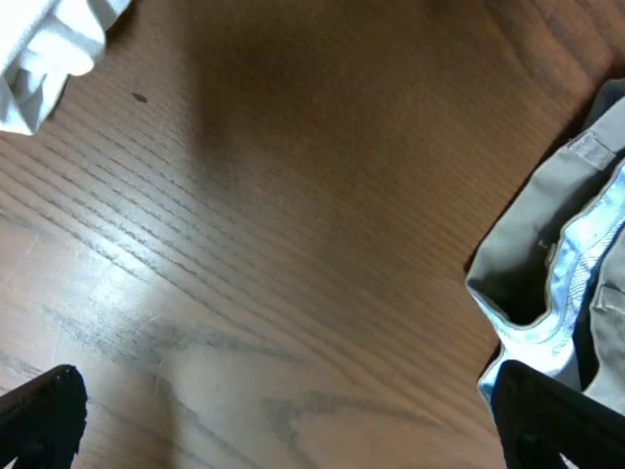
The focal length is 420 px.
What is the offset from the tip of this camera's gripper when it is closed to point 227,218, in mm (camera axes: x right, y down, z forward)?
(-33, -42, 106)

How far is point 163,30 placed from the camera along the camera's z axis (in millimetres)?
172

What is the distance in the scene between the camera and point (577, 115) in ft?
0.73

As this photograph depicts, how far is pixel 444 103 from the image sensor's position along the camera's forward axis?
0.677 feet

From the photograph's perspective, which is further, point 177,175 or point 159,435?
point 159,435

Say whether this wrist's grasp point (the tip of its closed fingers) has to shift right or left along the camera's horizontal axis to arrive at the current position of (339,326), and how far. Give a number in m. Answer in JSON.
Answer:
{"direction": "right", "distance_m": 0.022}

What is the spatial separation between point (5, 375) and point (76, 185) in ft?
0.35

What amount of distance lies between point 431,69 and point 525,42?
0.05 meters

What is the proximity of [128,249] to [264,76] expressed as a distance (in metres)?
0.10

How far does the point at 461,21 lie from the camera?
19.7cm

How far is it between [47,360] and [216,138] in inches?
5.57

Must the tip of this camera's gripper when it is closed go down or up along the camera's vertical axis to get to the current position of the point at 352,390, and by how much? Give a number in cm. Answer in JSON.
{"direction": "down", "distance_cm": 5.5}

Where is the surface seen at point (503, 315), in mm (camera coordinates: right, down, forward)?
(98, 42, 226)

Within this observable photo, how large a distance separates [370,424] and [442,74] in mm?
196

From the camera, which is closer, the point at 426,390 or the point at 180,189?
the point at 180,189

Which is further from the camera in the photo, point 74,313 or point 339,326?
point 339,326

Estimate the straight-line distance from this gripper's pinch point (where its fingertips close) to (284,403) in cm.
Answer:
15.6

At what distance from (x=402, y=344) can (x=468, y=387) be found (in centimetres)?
5.5

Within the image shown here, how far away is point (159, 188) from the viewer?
19.1cm

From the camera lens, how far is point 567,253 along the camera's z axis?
0.717 ft

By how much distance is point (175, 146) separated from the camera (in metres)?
0.19

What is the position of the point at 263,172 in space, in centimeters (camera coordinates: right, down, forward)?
(-2.3, -2.9, 19.8)

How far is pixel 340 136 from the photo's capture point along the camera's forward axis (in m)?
0.20

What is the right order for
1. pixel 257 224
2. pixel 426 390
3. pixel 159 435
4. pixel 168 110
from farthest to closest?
pixel 426 390 > pixel 159 435 > pixel 257 224 > pixel 168 110

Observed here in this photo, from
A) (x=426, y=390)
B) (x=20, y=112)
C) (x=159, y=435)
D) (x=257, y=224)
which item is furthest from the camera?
(x=426, y=390)

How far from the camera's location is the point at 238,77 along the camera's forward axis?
0.604 feet

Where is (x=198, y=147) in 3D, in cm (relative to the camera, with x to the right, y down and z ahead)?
(-5.2, -3.9, 18.9)
